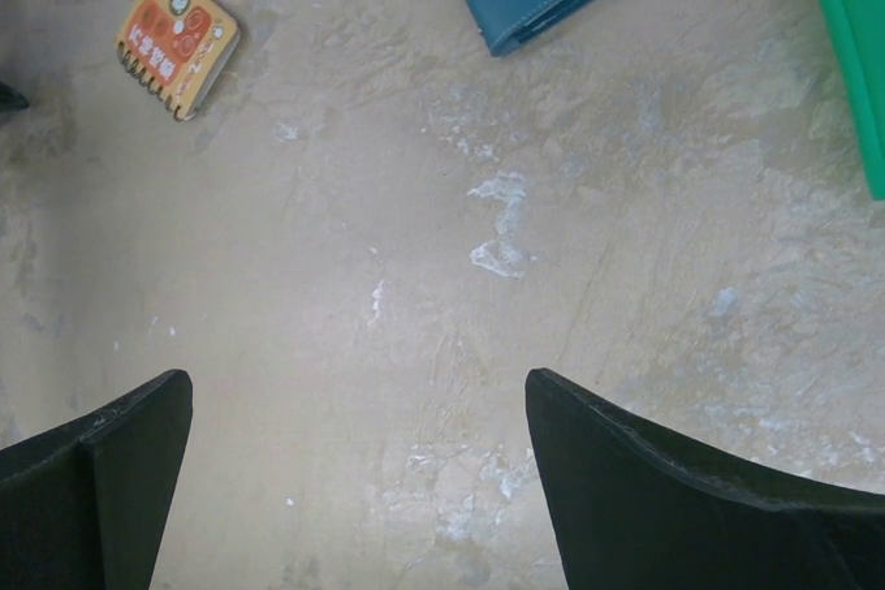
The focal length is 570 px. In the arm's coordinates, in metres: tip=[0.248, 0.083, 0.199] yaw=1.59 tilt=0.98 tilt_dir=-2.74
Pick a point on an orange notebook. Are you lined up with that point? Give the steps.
Orange notebook: at (178, 35)
Spot straight below the gripper: (530, 343)
Gap right in the picture ≈ -0.251 m
Gap up in the picture ≈ 0.224 m
Picture right, in the arm's axes = (cos(yaw), sin(yaw)) = (cos(1.59), sin(1.59)) = (-0.019, 1.000)
Picture up, in the arm's axes = (-sin(yaw), cos(yaw)) = (-1.000, -0.019)
Move = gap right × picture right + gap up × picture up = -0.251 × (-0.019, 1.000) + 0.224 × (-1.000, -0.019) = (-0.219, -0.255) m
Target = tip + move = (0.248, 0.083) + (-0.219, -0.255) = (0.029, -0.172) m
Distance to move = √((-0.219)² + (-0.255)²) = 0.336 m
Lined up (within 0.02 m)? 0.336 ≥ 0.02, so no
